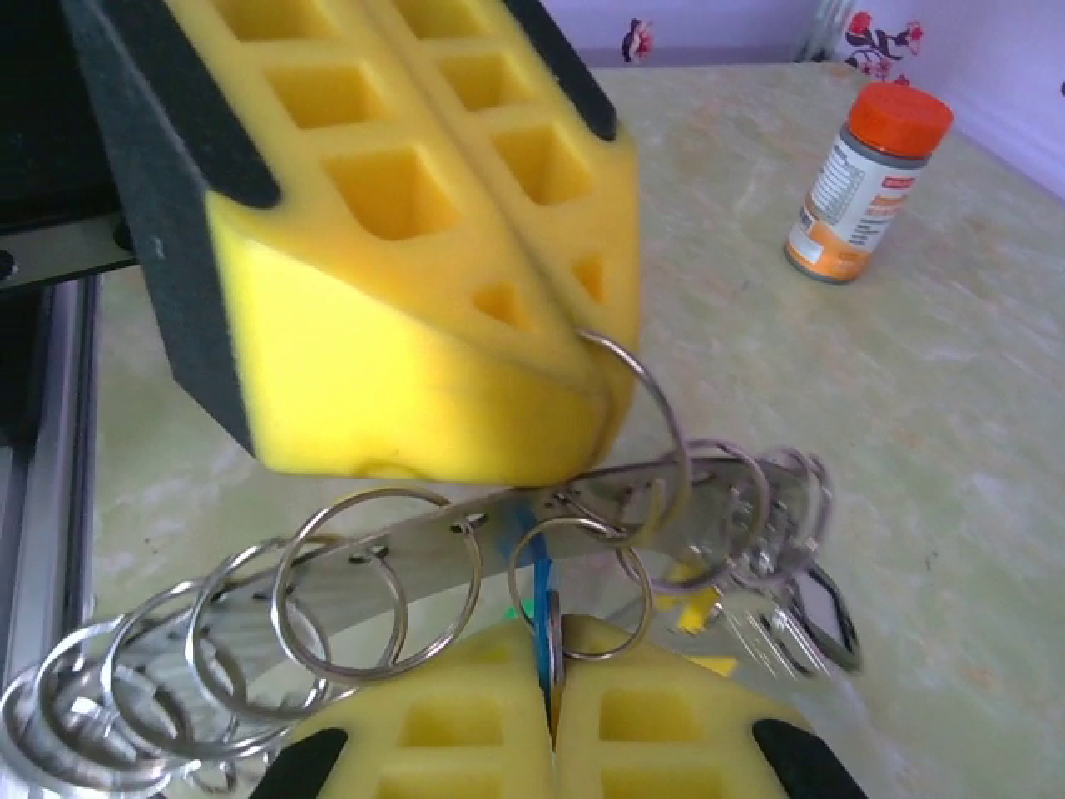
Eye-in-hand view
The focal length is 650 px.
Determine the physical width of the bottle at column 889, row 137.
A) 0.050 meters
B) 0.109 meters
A

